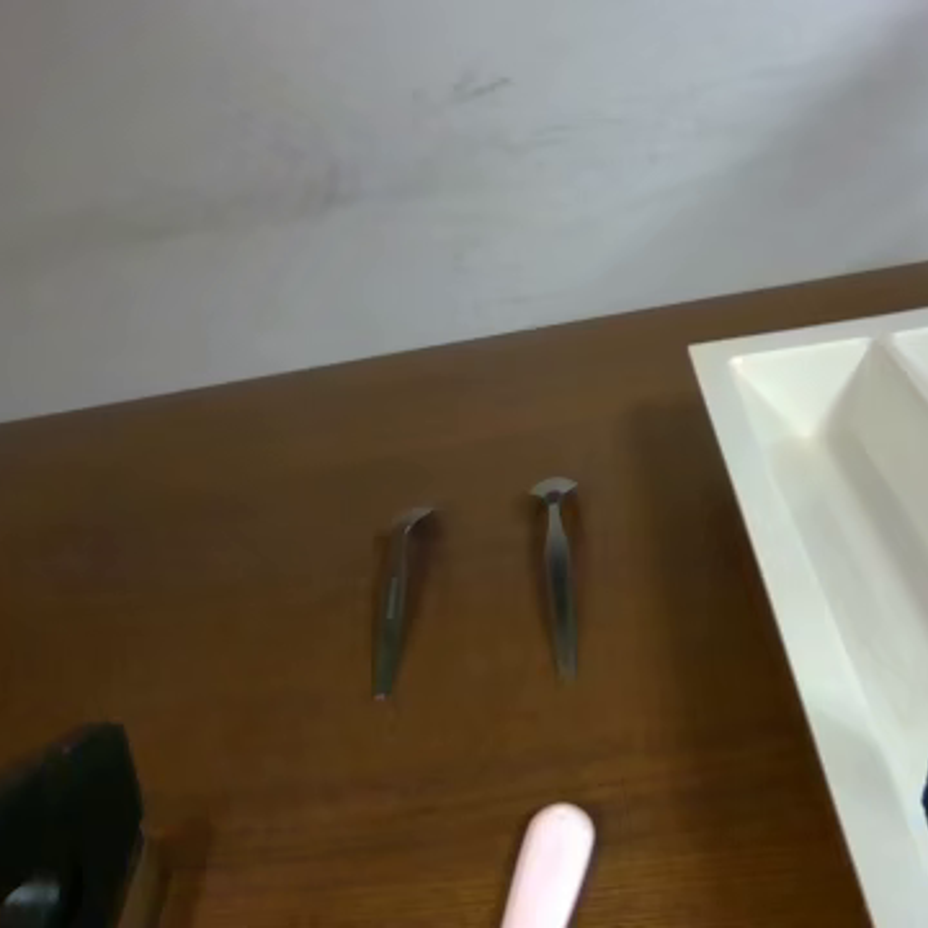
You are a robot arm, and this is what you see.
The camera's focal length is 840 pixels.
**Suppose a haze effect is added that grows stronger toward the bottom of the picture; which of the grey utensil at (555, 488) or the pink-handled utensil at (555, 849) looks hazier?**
the pink-handled utensil

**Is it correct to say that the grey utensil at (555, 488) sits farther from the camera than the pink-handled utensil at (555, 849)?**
yes

